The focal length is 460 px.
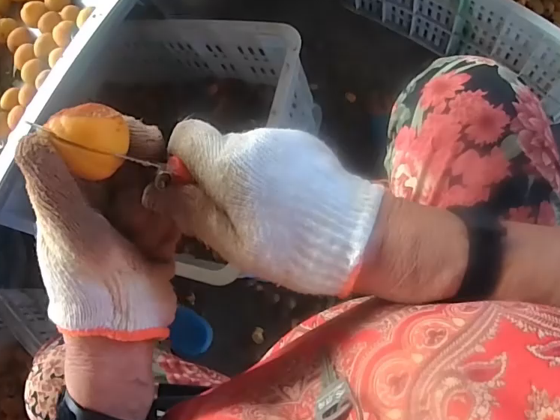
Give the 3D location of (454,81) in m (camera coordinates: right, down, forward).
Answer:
(0.134, -0.100, 0.327)

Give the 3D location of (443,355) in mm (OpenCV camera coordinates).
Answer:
(74, 64, 189)

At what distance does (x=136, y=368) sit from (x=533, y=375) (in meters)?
0.209

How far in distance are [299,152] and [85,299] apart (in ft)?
0.443

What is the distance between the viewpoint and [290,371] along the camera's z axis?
26.0 cm

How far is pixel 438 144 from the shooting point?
1.112 ft

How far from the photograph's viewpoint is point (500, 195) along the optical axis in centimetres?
31.9

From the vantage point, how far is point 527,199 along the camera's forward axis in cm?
31.5

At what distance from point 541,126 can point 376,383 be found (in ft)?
0.814

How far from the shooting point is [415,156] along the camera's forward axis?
0.361 m

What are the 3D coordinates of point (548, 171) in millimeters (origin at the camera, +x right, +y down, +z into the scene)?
(210, -34, 316)

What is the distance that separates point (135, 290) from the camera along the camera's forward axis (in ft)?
0.770

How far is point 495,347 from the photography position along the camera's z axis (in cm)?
18.1

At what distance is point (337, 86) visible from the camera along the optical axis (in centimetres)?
84.1

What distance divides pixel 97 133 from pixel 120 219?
0.058 metres

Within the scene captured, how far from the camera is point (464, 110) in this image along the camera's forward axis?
12.64 inches

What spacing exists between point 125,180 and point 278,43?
437 mm

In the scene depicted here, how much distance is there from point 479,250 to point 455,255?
0.067ft
